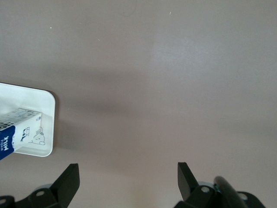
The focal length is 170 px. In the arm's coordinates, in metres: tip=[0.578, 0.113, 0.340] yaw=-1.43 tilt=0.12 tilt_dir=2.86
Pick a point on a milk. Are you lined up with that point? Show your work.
Milk: at (17, 130)
Where the gripper would land: (140, 98)
Offset right in the image: about -0.305 m
Offset up in the image: about -0.058 m
Image right, in the arm's axes = (cos(yaw), sin(yaw)) = (cos(-1.43), sin(-1.43)) = (0.140, -0.990)
Image up, in the arm's axes = (-sin(yaw), cos(yaw)) = (0.990, 0.140)
Move = offset right * image right + offset up * image up = -0.305 * (0.140, -0.990) + (-0.058) * (0.990, 0.140) = (-0.100, 0.294) m
Target = tip + move = (0.578, 0.113) + (-0.100, 0.294) = (0.478, 0.407) m
Length of the move = sqrt((-0.100)^2 + 0.294^2) = 0.311 m
Lined up (within 0.02 m)? 0.311 >= 0.02, so no
